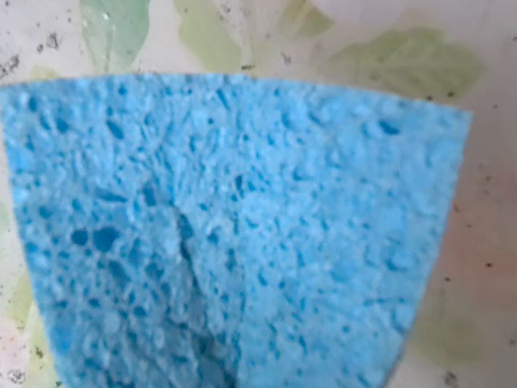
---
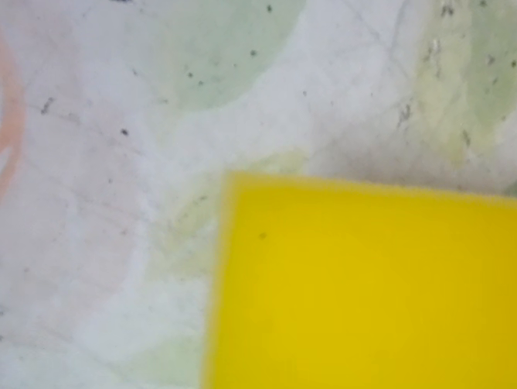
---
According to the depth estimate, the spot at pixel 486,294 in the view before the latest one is 7 inches from the camera.
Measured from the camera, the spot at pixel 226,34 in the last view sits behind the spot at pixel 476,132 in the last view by 1 inch.
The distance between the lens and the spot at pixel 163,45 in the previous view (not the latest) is 8 inches.
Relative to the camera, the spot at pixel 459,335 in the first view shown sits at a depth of 7 inches.
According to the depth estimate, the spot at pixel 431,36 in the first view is 8 inches from the camera.
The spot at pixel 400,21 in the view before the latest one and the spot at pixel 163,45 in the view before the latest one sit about 4 inches from each other.
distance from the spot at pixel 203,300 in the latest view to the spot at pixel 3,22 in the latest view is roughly 3 inches
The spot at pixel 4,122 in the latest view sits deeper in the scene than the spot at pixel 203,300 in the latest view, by 1 inch.
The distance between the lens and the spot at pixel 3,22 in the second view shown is 6 inches.
